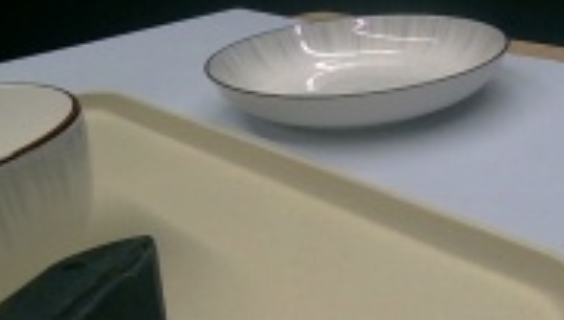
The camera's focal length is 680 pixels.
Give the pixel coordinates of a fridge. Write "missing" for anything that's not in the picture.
missing

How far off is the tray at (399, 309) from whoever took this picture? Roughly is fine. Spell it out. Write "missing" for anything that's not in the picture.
Two hundred sixteen millimetres

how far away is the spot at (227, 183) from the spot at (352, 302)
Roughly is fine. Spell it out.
One hundred twenty millimetres

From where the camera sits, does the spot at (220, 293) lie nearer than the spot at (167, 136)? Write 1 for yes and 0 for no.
1

